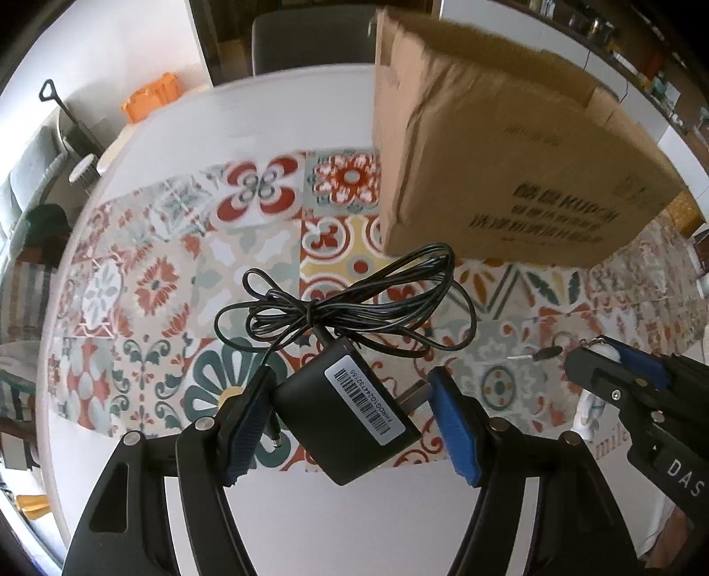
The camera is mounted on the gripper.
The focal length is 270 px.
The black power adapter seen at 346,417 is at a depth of 0.093 m.
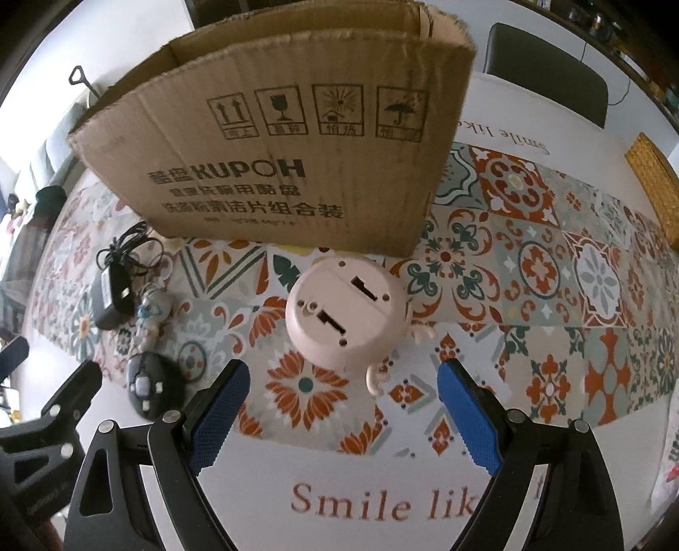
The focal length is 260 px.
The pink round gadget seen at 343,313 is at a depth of 0.140 m.
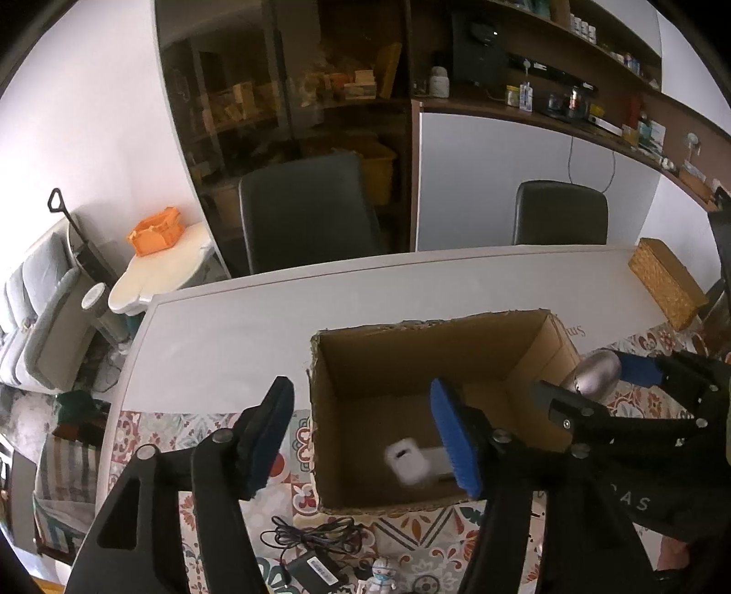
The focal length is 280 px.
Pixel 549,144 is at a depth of 0.750 m.
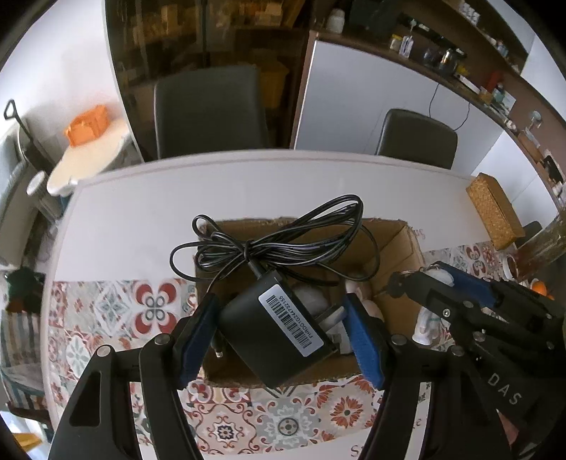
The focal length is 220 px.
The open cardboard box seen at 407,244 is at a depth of 0.234 m.
